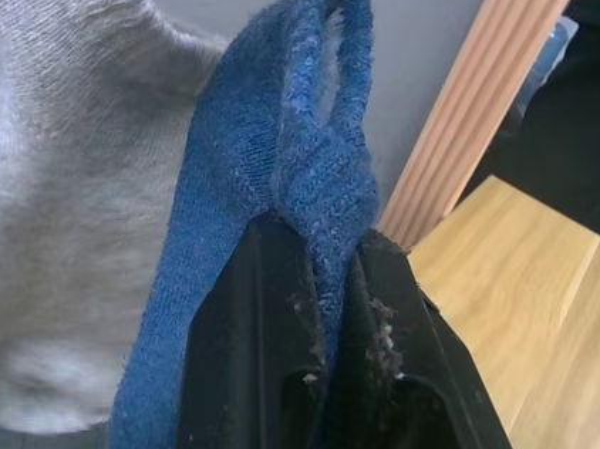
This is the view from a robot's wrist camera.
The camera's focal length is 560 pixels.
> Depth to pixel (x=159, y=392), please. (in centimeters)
Around 9.0 centimeters.
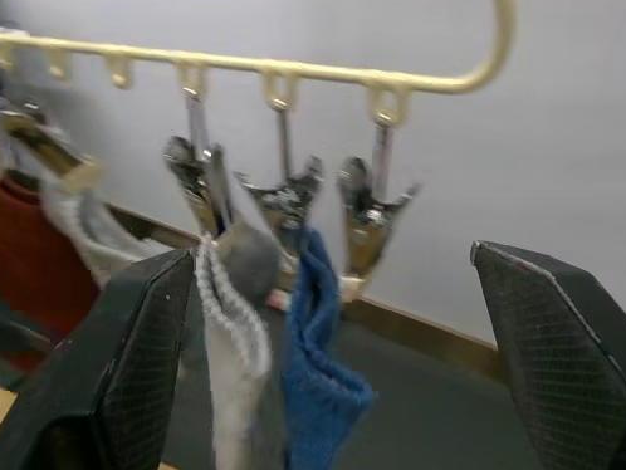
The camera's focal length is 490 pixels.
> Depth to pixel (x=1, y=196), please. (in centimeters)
Around 25.4 centimeters.
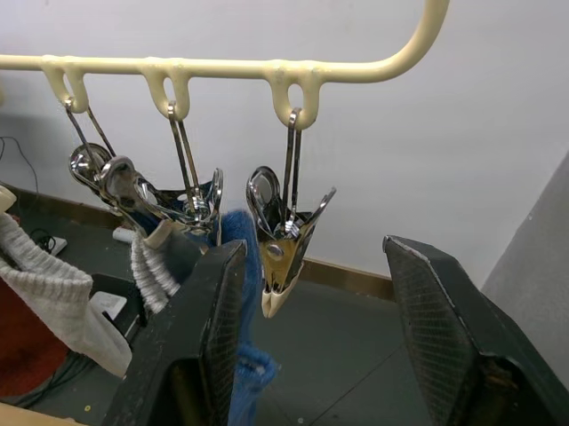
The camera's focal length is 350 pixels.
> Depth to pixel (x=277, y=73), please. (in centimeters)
Around 14.3 centimeters.
